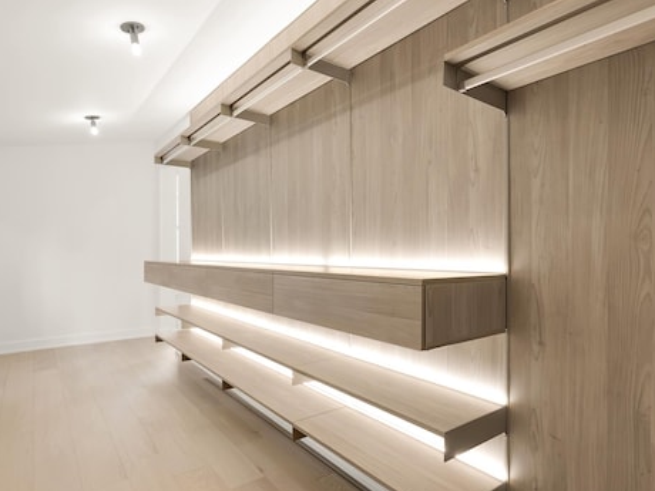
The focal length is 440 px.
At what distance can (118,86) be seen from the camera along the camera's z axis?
11.2 feet

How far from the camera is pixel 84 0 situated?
2.17 m

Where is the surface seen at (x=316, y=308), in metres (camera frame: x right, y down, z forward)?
(-0.04, 0.25, 1.73)

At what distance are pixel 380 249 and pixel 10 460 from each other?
7.43 feet

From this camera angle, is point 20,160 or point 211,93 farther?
point 20,160

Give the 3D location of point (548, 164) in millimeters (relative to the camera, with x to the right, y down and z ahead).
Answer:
(706, -258, 1431)

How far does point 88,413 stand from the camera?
9.56 feet

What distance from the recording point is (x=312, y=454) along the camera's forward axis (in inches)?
90.4

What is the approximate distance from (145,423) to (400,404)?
1921mm

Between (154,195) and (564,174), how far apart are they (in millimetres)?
5237

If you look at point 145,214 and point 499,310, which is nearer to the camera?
point 499,310

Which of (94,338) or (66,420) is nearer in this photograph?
(66,420)

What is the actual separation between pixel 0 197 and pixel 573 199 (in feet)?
18.5

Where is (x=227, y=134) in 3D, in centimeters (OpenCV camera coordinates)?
(-74, -81, 318)

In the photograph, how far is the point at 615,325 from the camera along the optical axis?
1.28 meters

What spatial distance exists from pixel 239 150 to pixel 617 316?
2580 millimetres

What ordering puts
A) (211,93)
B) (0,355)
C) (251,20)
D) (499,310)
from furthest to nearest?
(0,355) > (211,93) > (251,20) > (499,310)

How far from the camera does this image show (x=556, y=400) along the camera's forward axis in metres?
1.41

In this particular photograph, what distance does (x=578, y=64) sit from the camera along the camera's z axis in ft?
4.42

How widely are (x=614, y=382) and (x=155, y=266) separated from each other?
3.49 meters

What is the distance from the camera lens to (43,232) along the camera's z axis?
5030 millimetres

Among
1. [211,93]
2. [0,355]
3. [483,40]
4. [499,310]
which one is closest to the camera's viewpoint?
[483,40]

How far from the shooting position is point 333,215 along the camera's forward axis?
2.31 meters
